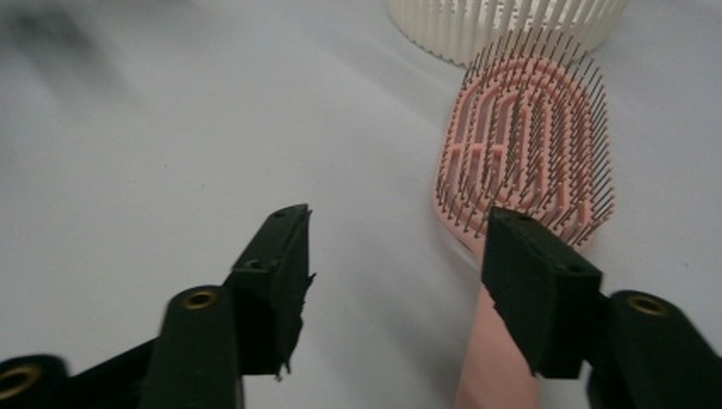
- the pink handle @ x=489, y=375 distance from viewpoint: 12 cm
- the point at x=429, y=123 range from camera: 21 cm
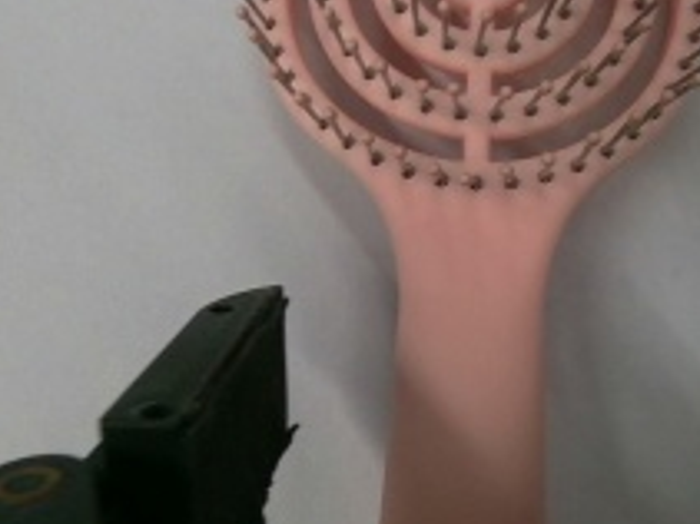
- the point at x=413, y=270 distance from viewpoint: 10 cm
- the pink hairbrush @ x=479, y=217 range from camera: 10 cm
